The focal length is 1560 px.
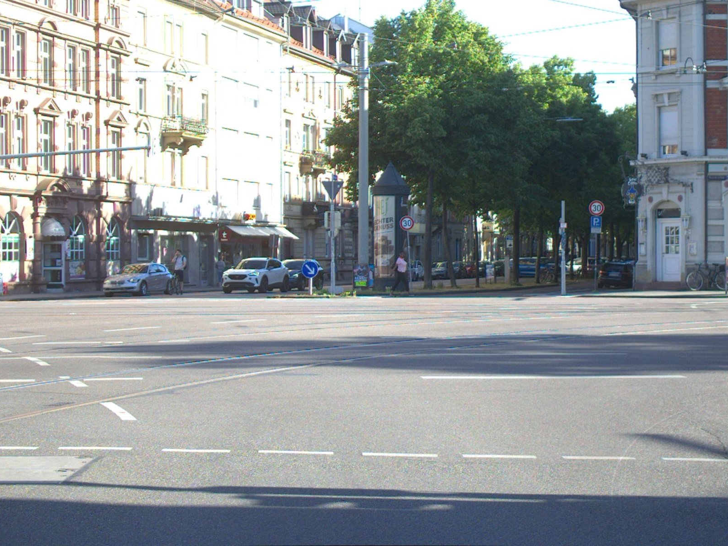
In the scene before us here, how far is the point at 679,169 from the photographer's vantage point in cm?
5875

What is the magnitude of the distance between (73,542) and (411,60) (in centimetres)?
6290

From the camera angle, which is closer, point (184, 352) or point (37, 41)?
point (184, 352)

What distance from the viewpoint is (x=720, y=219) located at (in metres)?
57.5

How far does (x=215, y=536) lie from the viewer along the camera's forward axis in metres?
7.93

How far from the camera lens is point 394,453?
10963 millimetres

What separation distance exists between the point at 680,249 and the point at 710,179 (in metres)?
3.09

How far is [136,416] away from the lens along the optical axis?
42.8 feet

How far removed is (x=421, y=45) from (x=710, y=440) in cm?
5691

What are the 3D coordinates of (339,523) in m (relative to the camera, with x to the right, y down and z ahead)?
(-0.13, 1.33, 8.32)

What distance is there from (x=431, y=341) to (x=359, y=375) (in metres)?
6.12

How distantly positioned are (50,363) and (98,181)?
179 feet

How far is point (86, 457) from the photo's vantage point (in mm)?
10527

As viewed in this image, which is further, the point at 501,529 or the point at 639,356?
the point at 639,356

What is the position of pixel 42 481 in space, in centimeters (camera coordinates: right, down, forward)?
(-194, 125, 942)

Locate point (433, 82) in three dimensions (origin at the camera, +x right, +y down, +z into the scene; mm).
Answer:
(2943, -8020, 66115)

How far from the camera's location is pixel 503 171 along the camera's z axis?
233 feet

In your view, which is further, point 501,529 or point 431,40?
point 431,40

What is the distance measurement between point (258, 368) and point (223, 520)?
9.66m

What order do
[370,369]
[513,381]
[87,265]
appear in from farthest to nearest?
[87,265]
[370,369]
[513,381]

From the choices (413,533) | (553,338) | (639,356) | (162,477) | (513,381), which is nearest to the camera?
(413,533)

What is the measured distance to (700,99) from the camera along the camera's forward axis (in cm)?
5794

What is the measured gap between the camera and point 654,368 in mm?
18482
